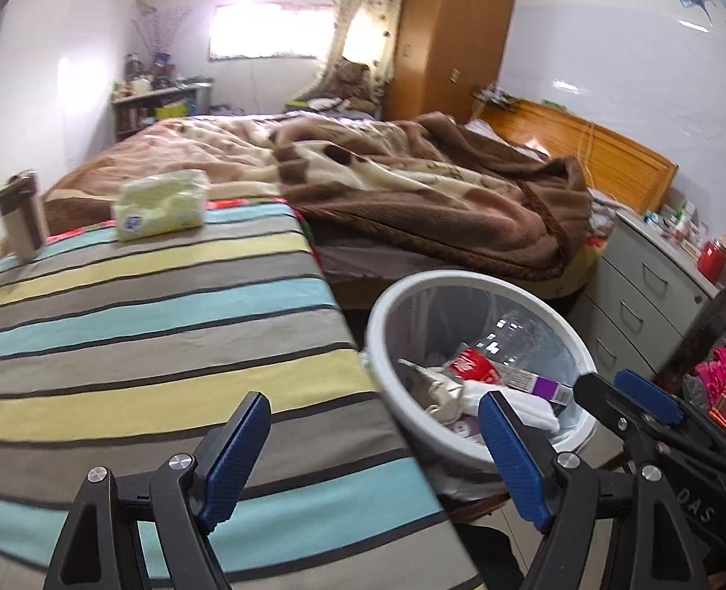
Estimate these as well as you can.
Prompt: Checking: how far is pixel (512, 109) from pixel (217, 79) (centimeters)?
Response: about 219.8 cm

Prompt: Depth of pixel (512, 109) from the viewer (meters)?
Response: about 1.523 m

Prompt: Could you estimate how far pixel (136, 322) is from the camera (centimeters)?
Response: about 24.8 cm

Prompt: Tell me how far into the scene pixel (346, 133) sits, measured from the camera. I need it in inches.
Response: about 34.7 in

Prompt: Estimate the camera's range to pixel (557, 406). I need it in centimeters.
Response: about 26.4 cm

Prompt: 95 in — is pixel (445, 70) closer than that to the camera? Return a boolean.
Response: true

